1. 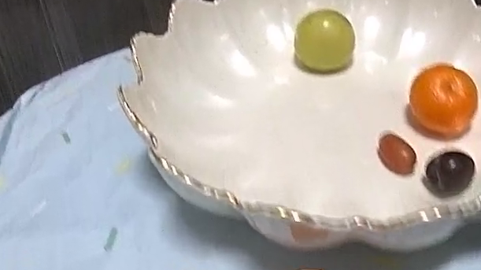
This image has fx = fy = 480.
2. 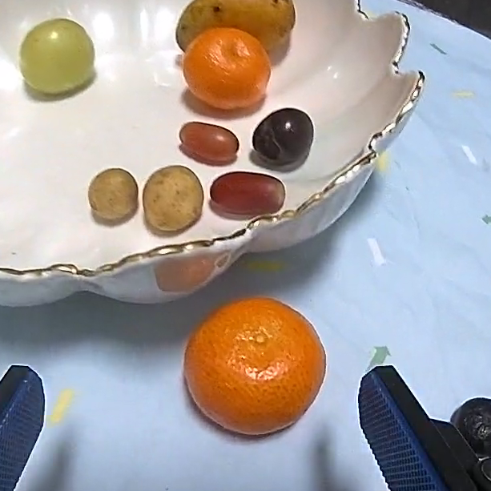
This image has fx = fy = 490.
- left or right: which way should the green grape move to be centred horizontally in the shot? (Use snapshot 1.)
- left
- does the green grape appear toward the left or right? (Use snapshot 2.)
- left
